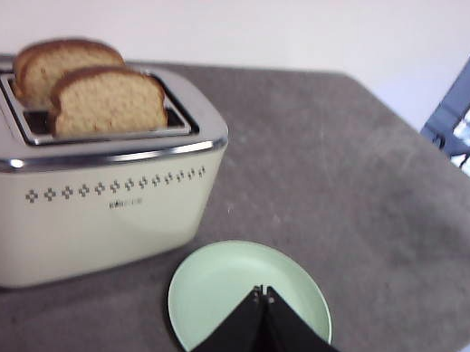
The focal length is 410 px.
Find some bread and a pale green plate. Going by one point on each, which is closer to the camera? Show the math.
Bread: pixel (43, 62), depth ≈ 37.1 cm
Pale green plate: pixel (216, 276), depth ≈ 52.3 cm
Comparison: 37.1 < 52.3
Closer: bread
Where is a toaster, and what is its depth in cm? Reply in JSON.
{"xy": [62, 208], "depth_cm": 36.2}
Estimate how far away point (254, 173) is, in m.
0.72
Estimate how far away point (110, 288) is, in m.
0.47
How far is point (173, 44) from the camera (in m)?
0.90
